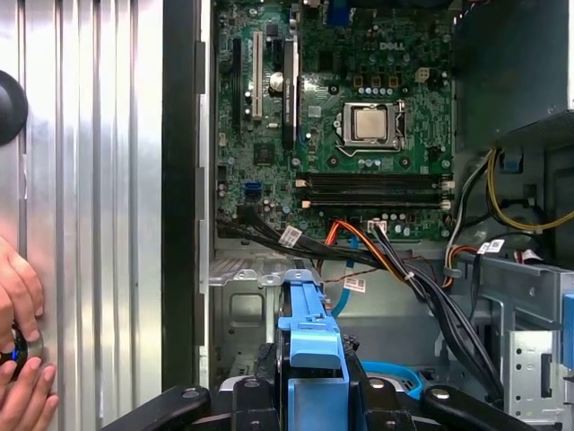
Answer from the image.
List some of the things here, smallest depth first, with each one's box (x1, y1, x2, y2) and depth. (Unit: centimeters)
1. blue cable: [332, 235, 359, 318], 32.2 cm
2. yellow cable: [487, 152, 574, 231], 35.4 cm
3. black round object: [0, 325, 37, 381], 35.5 cm
4. silver CPU processor: [334, 101, 405, 152], 36.3 cm
5. black round object: [219, 60, 232, 75], 36.3 cm
6. green motherboard: [216, 2, 453, 242], 36.6 cm
7. black cable bundle: [462, 198, 546, 229], 37.9 cm

